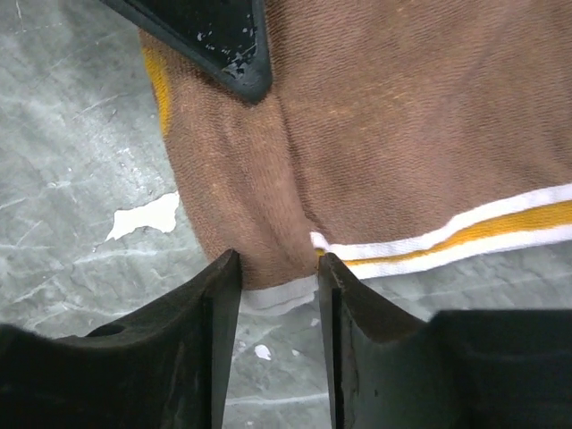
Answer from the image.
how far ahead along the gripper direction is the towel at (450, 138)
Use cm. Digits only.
3.4
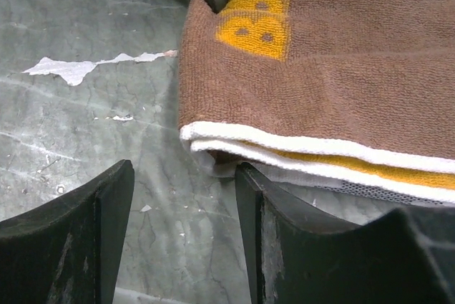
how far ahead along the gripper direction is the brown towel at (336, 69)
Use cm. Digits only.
3.6
